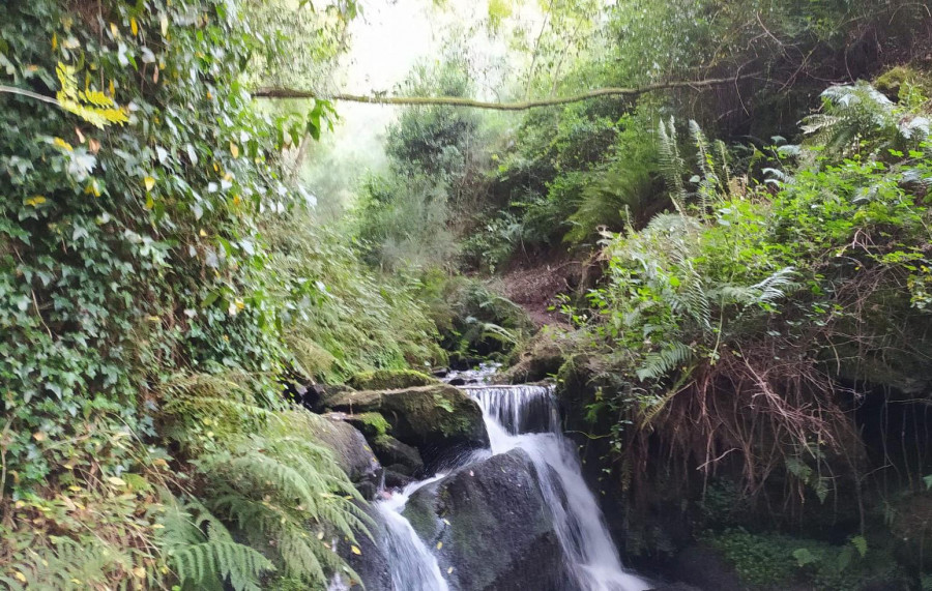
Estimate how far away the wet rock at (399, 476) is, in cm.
532.0
